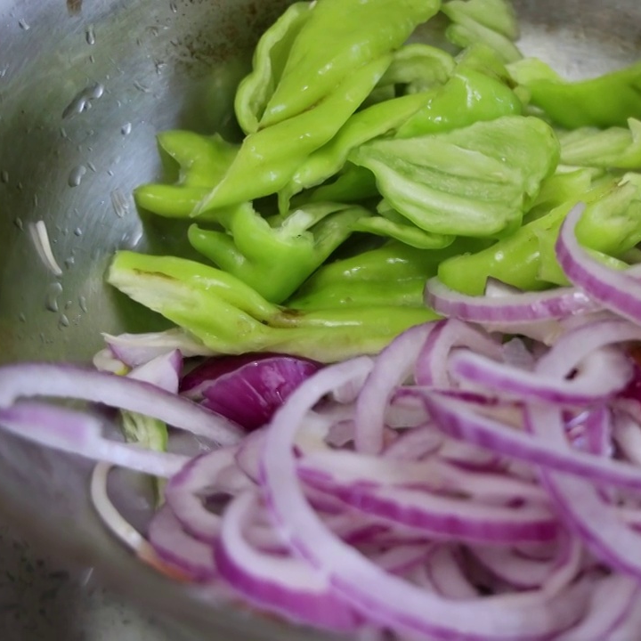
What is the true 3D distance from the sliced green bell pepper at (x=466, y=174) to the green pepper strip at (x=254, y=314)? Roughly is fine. About 2 in.
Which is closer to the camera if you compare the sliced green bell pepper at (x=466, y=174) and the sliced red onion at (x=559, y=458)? The sliced red onion.
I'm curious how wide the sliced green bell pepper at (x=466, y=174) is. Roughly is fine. About 1 in.
